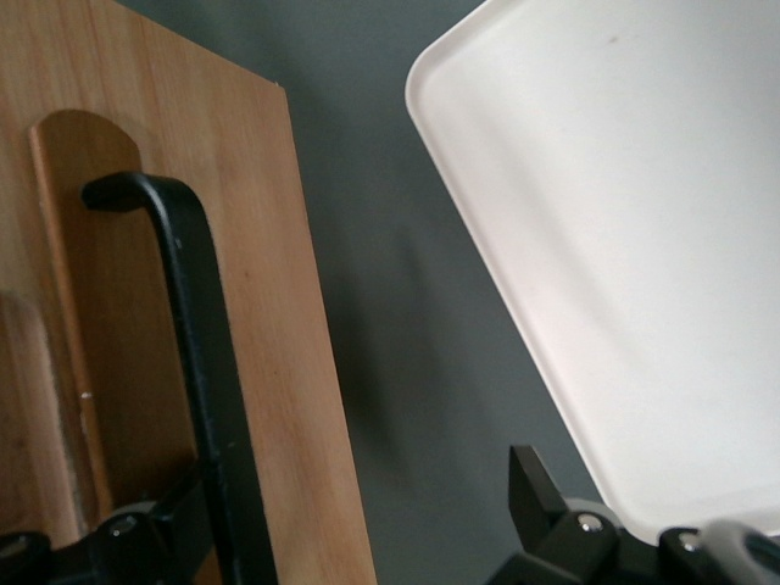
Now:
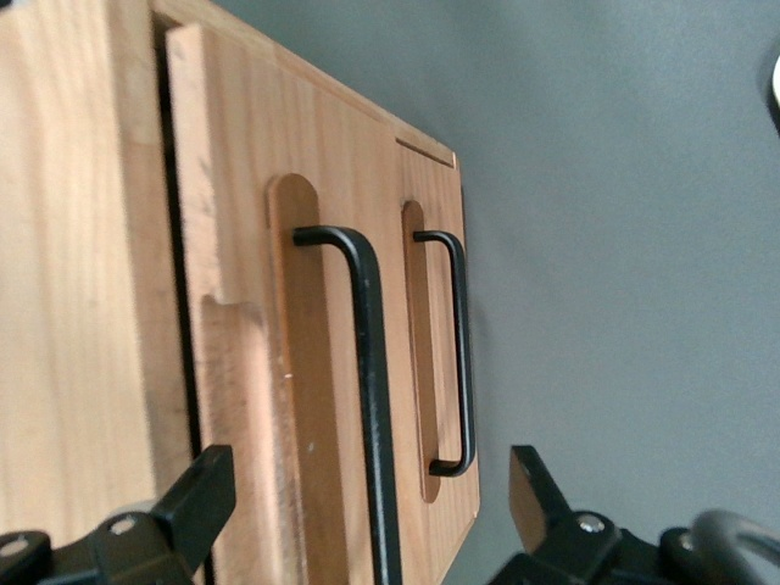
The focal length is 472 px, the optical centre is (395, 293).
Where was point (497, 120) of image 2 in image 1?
hidden
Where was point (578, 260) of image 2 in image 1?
hidden
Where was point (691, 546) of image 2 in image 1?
on the gripper
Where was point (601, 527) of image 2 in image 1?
on the gripper
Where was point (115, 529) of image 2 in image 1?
on the gripper
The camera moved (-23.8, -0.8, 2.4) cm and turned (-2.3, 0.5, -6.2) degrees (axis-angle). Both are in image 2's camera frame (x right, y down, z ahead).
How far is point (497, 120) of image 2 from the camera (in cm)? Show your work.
In image 1: hidden, so can't triangulate
Depth by eye ≈ 41.4 cm
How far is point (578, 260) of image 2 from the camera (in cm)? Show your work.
In image 1: hidden, so can't triangulate
Depth by eye ≈ 39.5 cm
